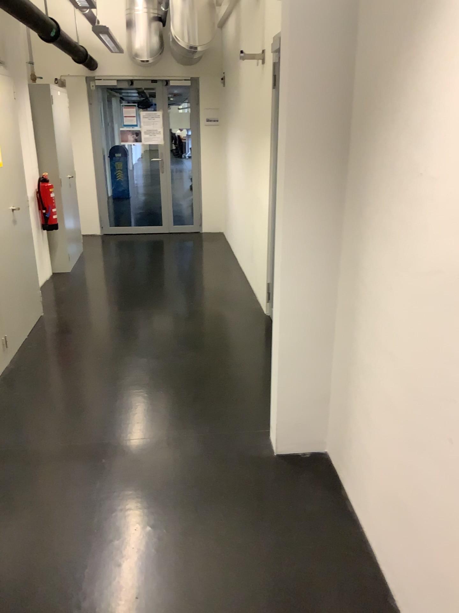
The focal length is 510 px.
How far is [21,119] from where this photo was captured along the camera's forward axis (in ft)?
12.3

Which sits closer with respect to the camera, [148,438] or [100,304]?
[148,438]

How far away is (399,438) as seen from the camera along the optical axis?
168cm

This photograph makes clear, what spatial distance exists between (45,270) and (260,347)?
91.4 inches

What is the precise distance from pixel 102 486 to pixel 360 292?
1.42 meters

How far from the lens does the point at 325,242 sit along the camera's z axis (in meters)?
2.18

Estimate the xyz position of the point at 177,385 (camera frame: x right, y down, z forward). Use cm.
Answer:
(-32, 53, 316)

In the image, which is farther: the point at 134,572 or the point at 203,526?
the point at 203,526

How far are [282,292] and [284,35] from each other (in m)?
1.03

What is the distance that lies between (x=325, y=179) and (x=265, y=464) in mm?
1344

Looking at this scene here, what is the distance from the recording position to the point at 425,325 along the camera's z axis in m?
1.48

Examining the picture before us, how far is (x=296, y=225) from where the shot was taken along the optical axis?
2.13m

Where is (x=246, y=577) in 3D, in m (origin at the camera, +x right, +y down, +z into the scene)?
(0.06, 1.01, 1.86)

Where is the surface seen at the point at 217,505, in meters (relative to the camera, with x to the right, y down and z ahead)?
(-0.05, 0.88, 2.18)

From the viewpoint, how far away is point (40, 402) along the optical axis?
2949 mm

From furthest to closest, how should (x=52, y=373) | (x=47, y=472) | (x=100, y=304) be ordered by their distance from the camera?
(x=100, y=304) > (x=52, y=373) > (x=47, y=472)

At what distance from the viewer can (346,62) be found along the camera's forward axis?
6.39 feet

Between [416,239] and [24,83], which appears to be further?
[24,83]

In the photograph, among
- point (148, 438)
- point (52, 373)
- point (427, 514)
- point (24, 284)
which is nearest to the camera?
point (427, 514)

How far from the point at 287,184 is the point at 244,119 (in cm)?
307

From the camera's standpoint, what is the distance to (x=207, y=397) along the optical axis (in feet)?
9.93

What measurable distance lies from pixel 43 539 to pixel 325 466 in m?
1.27

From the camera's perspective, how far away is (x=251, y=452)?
2521 mm
